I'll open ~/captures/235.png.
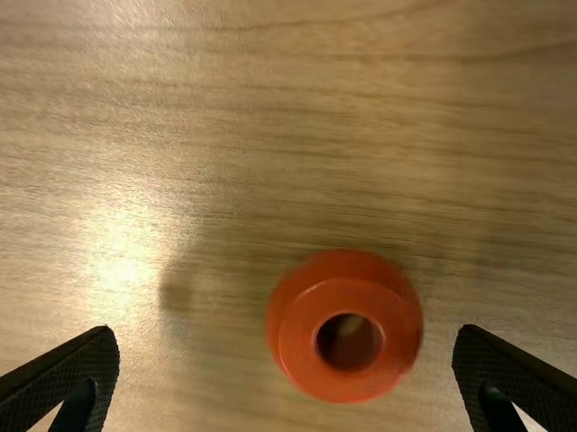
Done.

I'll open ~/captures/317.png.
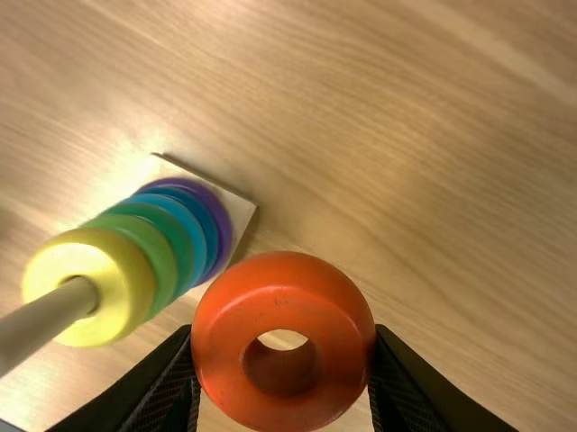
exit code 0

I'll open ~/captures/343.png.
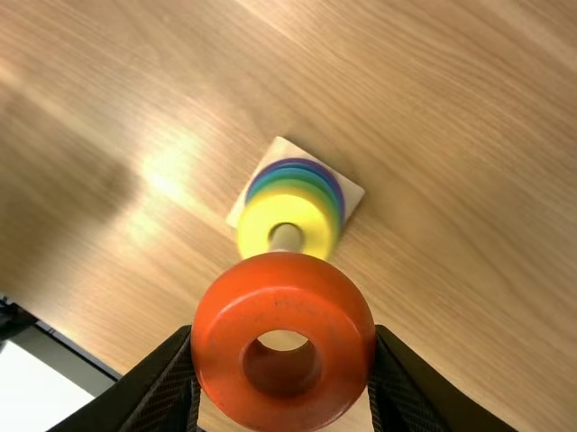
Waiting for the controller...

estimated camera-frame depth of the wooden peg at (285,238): 6.3 in
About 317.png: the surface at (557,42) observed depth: 9.6 in
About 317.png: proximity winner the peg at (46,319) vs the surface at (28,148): the peg at (46,319)
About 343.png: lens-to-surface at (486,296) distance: 12.2 in
